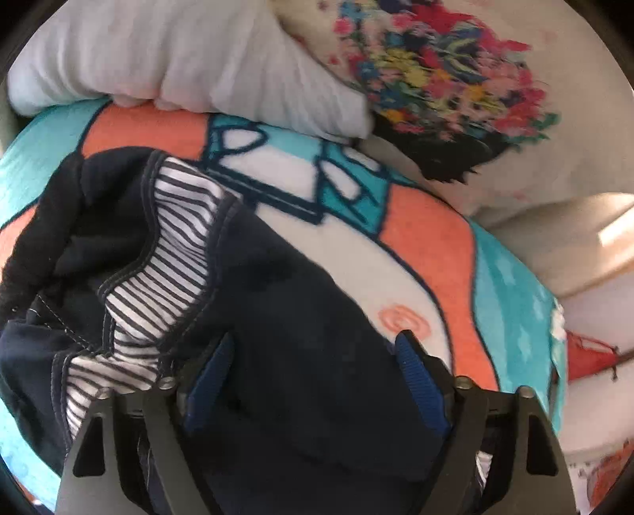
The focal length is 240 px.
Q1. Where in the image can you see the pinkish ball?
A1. not in the image

Q2. Please report the distance between the lens and the turquoise blanket at (511, 301). (Unit: centimetres) A rough figure will do. Leave out the unit.
A2. 25

Q3. How far does the striped waistband at (167, 254) lie from the point of view of this shot (centimetres)? A rough figure will do. Leave out the unit.
A3. 12

